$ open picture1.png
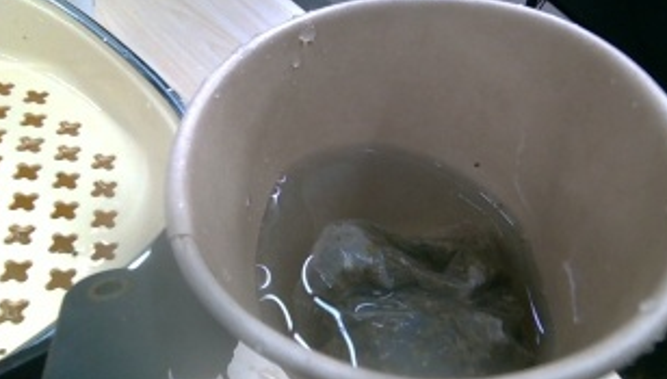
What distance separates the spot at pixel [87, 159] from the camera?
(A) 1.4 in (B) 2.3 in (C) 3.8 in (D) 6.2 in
D
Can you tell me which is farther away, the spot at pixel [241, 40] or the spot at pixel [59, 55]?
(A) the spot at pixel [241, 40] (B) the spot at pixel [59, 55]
A
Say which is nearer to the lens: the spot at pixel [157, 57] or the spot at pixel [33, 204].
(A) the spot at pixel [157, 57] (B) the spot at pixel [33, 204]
B
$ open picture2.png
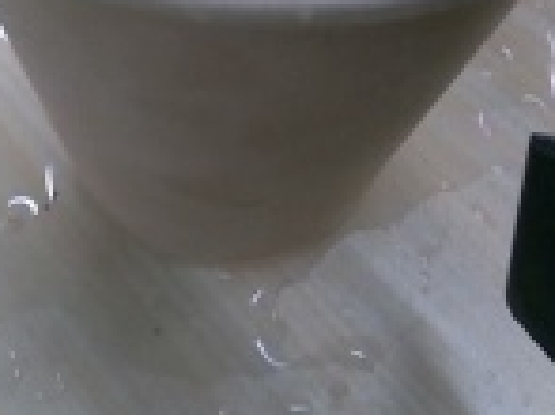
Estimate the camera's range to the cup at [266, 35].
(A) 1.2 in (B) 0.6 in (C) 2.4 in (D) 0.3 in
C
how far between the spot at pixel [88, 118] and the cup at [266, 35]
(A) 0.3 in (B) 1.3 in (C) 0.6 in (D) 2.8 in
B
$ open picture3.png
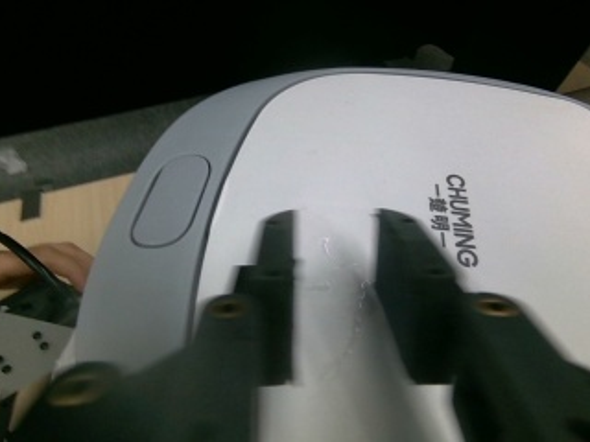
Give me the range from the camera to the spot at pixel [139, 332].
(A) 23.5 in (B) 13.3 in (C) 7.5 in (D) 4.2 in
D
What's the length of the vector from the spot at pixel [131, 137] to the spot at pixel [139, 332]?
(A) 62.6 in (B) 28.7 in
A
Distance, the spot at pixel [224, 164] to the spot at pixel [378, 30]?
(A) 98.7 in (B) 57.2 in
B
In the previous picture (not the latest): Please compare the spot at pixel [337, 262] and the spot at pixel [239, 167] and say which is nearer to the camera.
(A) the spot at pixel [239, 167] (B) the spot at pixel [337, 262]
A
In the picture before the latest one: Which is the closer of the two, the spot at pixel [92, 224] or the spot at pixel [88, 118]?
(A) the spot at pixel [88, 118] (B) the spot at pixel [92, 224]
A
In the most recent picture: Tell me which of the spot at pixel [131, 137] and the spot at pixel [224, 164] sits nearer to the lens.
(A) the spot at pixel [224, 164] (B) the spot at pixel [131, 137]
A
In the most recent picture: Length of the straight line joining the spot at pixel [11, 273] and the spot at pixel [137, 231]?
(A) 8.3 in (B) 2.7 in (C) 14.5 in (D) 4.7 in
A
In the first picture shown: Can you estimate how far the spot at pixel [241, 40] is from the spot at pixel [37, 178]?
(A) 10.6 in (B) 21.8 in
A
